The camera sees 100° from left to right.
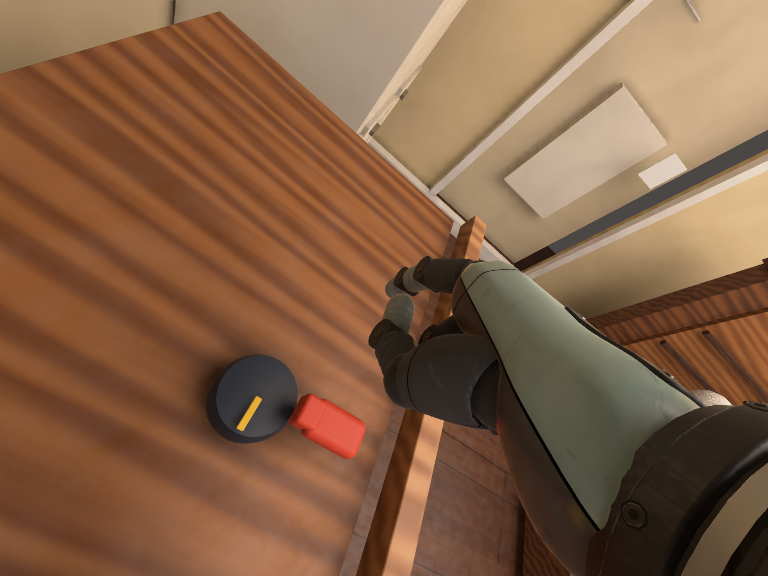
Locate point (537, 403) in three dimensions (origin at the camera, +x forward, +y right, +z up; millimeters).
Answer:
(74, 35, -26)

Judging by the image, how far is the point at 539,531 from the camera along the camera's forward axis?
0.237ft

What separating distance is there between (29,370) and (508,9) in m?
1.945

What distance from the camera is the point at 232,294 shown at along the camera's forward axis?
33.4 centimetres

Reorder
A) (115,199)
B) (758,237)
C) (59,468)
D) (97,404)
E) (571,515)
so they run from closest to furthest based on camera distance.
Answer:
1. (571,515)
2. (59,468)
3. (97,404)
4. (115,199)
5. (758,237)

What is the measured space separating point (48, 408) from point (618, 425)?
33.4 centimetres

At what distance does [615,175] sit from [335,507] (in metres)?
2.227

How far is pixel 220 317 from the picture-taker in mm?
319

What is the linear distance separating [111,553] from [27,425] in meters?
0.104

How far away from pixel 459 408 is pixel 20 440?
0.300m

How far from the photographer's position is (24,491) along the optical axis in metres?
0.210

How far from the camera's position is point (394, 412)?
4.859 ft

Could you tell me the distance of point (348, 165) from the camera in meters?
0.516

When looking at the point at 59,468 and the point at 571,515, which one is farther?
the point at 59,468

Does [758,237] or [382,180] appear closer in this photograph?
[382,180]

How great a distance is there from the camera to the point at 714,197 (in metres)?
1.700

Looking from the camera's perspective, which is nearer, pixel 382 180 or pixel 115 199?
pixel 115 199

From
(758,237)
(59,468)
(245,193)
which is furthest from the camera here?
(758,237)

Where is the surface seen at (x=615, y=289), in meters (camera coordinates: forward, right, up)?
(2.301, 1.638, -0.011)

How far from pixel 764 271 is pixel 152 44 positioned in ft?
7.176

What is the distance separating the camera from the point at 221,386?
26.8cm

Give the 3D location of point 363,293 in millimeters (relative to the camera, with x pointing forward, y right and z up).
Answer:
(431, -27, -7)

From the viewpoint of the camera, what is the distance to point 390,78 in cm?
73.1
